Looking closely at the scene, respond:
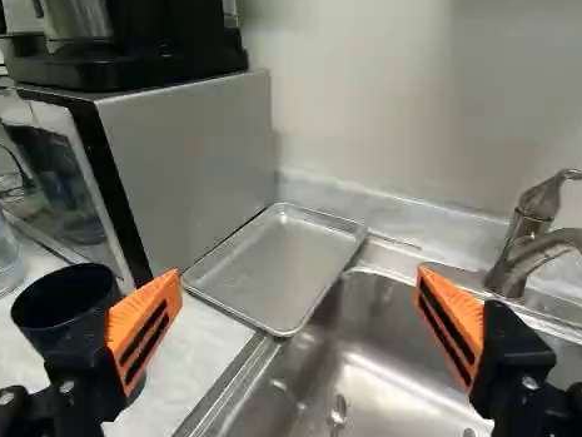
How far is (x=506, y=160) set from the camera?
1.645 feet

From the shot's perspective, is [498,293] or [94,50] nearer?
[94,50]

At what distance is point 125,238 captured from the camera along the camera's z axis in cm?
40.6

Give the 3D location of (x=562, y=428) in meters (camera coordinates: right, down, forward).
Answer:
(0.095, 0.074, 0.102)

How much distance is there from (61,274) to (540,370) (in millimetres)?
409

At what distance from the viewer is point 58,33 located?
44.4cm

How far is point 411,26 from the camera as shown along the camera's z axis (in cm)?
47.9

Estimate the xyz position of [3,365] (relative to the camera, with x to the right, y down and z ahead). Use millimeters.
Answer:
(-399, 203, 413)

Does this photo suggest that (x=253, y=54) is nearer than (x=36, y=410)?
No

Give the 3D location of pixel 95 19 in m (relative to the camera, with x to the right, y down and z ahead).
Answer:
(-0.297, -0.303, 0.443)

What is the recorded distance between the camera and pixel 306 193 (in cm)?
71.3

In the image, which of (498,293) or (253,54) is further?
(253,54)

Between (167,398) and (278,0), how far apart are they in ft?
2.244

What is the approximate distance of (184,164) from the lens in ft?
1.495

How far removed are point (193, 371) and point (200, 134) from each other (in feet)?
1.118

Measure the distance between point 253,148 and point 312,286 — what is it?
0.292m

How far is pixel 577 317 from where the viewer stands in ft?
1.478

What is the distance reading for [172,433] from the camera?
1.116ft

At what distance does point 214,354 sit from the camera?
42.0 cm

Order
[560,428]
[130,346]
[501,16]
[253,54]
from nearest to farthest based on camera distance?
[560,428] < [130,346] < [501,16] < [253,54]

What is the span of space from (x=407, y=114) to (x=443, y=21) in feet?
0.494

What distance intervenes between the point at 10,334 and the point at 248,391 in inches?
15.00

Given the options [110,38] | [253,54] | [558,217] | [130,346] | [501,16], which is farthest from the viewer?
[253,54]
